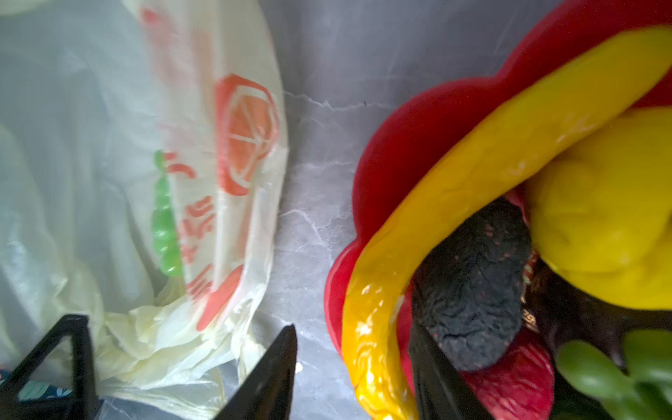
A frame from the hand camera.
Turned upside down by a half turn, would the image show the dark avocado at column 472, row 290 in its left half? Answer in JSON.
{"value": "yes"}

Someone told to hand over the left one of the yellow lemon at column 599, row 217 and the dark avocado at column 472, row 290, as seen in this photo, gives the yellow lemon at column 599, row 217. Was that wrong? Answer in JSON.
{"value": "yes"}

